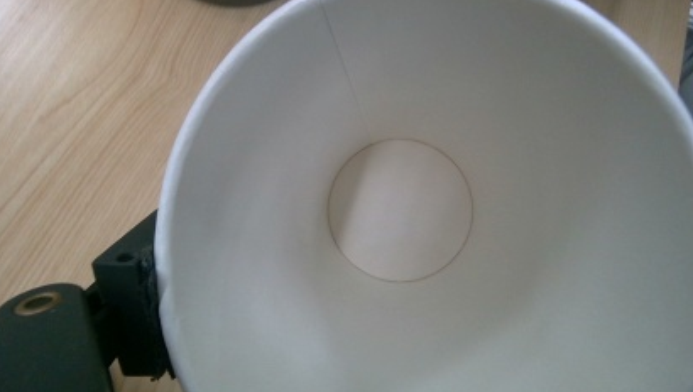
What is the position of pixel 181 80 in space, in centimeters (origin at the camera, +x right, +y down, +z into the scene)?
(-9.5, -6.7, 21.1)

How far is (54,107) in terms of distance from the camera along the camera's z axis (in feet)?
0.652

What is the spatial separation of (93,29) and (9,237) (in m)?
0.124

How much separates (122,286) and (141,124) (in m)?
0.171

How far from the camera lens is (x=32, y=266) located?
0.178 m

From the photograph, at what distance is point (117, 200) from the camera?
0.190 meters

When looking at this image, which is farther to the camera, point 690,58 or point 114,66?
point 690,58

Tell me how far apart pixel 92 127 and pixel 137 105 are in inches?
1.03

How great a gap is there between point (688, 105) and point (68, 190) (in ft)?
1.255

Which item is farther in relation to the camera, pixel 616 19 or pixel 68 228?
pixel 616 19

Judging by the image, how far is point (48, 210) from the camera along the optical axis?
0.185 m

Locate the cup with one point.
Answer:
[431, 205]

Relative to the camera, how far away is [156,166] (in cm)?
19.6

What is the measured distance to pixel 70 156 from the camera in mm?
193

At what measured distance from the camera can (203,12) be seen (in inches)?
8.79

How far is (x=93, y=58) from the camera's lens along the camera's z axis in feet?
0.684

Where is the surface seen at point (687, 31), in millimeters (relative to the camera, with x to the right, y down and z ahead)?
(247, -119, 262)

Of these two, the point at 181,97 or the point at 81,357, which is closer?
the point at 81,357
